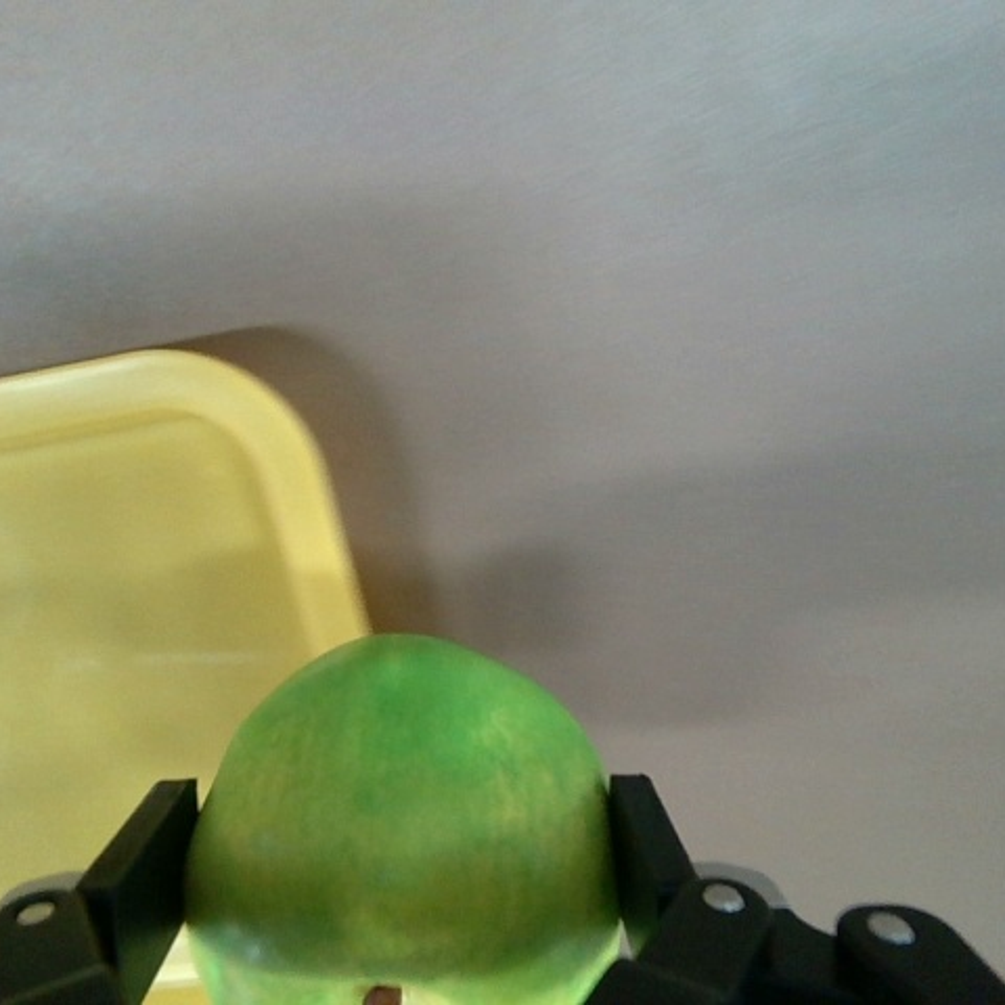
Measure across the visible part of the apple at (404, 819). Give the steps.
True span ≈ 7.1 cm
Opposite edges: (199, 819), (608, 819)
Apparent span = 608 − 199 = 409 px
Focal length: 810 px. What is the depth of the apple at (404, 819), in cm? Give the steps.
Distance from the camera = focal length × true span / apparent span = 810 × 7.1 / 409 = 14.1 cm
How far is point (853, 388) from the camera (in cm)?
21.5
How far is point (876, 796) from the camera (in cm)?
27.0
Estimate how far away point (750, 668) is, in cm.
25.1
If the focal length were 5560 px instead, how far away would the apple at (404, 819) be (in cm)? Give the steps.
Distance from the camera = focal length × true span / apparent span = 5560 × 7.1 / 409 = 96.5 cm
